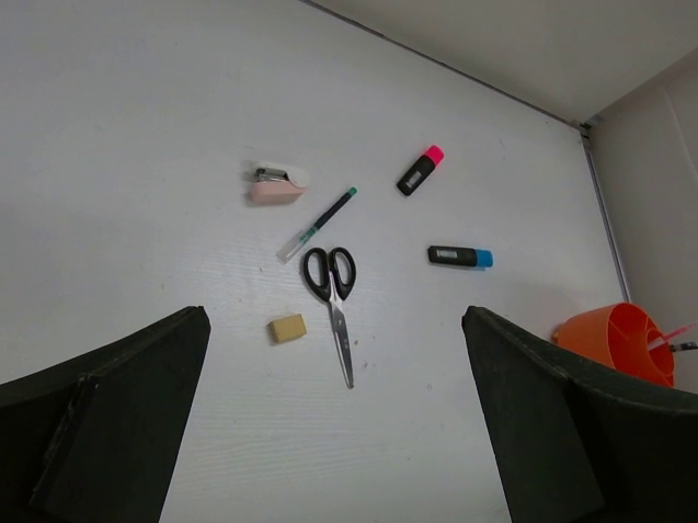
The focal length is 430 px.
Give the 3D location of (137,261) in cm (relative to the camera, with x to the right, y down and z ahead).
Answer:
(-19.4, 0.0, 39.2)

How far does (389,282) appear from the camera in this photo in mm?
524

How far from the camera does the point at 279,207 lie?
48.4 cm

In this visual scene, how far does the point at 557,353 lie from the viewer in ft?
0.320

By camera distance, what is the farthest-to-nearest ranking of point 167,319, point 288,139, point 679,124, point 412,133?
1. point 679,124
2. point 412,133
3. point 288,139
4. point 167,319

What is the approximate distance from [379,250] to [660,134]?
68.3 cm

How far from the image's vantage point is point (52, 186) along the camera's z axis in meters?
0.378

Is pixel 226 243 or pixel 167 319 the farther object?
pixel 226 243

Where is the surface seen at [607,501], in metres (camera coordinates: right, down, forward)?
(0.043, 0.040, 0.070)

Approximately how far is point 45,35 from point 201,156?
7.09 inches

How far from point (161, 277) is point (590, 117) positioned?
916 mm

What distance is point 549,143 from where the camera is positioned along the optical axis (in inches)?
32.49

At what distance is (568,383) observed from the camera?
0.080 meters

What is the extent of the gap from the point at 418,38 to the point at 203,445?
67.6 centimetres

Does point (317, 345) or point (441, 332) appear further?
point (441, 332)

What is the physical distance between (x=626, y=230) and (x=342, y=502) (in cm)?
78.0

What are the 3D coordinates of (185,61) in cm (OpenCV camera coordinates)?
(-18.6, -22.7, 49.0)

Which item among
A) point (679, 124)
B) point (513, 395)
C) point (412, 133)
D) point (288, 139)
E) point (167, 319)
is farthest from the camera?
point (679, 124)

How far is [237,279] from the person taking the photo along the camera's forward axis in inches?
17.01

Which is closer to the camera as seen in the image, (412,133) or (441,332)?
(441,332)

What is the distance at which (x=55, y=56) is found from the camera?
41.9cm

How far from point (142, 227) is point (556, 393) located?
402 mm

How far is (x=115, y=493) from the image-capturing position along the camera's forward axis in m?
0.092
